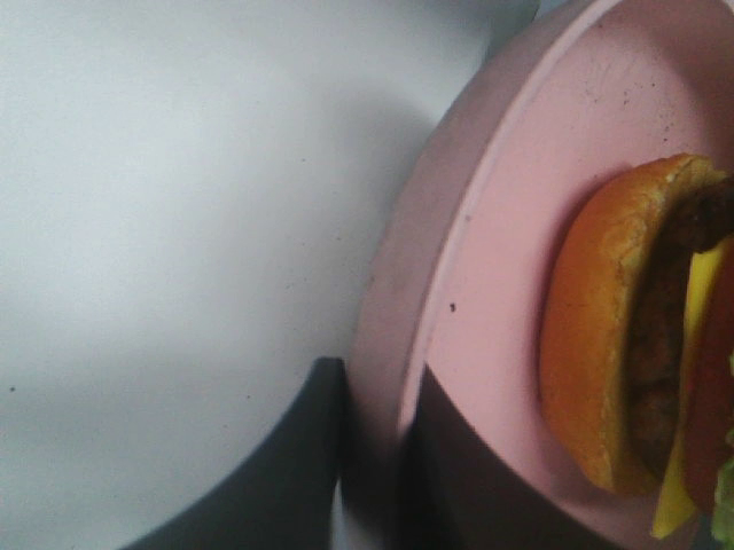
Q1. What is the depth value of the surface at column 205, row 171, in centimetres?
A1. 18.9

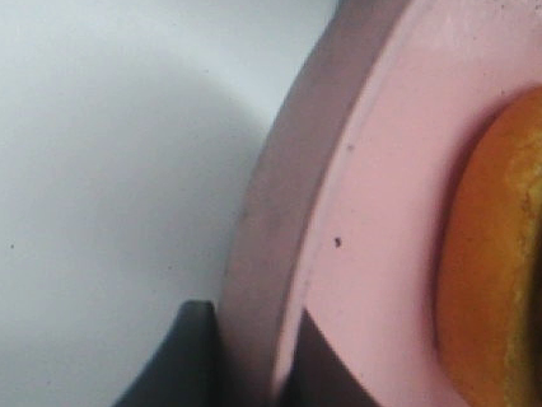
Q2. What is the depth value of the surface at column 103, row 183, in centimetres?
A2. 25.4

